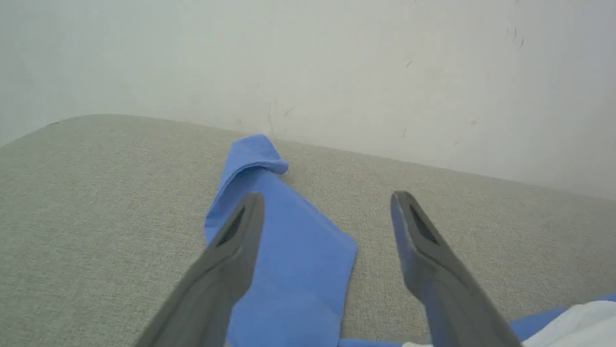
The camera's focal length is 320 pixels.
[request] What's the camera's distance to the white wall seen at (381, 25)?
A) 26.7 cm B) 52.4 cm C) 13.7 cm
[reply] B)
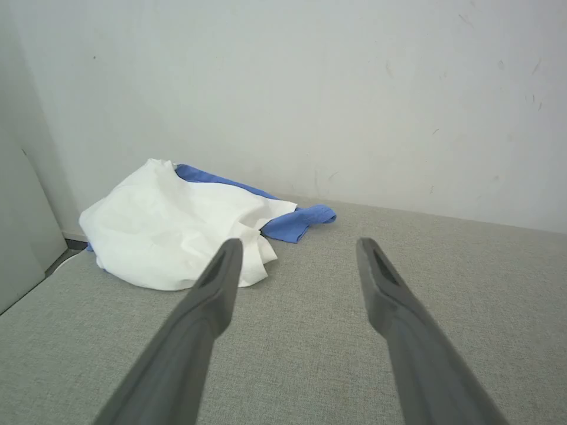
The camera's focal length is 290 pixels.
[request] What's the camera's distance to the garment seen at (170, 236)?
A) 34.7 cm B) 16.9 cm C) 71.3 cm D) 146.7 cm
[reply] A)
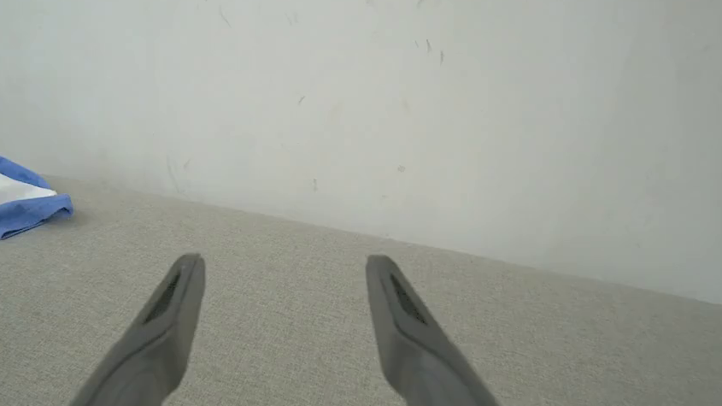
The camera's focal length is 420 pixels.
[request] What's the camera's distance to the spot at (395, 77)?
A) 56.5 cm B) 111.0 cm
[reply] A)
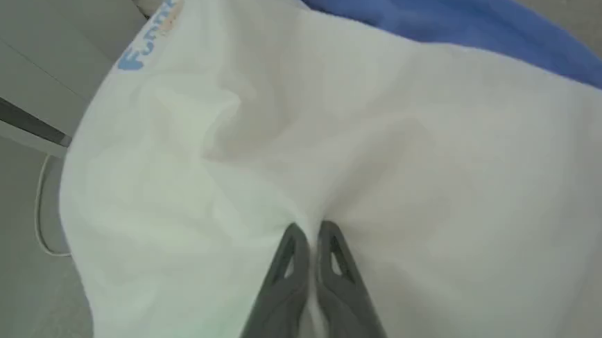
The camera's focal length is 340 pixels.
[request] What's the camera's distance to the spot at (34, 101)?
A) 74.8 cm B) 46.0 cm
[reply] B)
